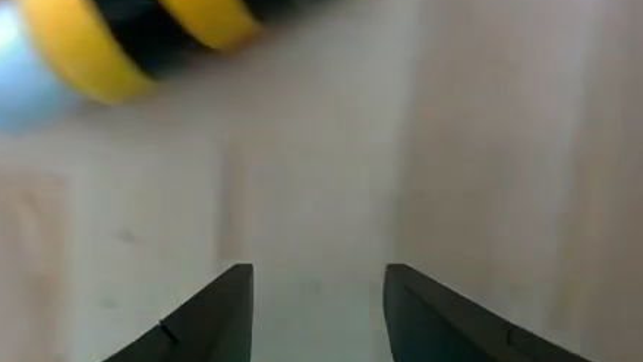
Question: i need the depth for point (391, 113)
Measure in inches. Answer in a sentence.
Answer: Looking through the camera, point (391, 113) is about 4.9 inches away.

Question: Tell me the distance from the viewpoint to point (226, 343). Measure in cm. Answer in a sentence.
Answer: From where the picture was taken, point (226, 343) is about 7.1 centimetres away.

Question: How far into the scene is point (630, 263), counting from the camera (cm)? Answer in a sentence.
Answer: The distance between the lens and point (630, 263) is 12.9 centimetres.

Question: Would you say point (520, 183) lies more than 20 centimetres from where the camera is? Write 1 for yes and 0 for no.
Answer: 0

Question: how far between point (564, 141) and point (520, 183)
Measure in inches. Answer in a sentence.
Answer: In the real scene, point (564, 141) and point (520, 183) are separated by 0.6 inches, point to point.

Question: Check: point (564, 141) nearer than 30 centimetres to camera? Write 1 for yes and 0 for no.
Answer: 1

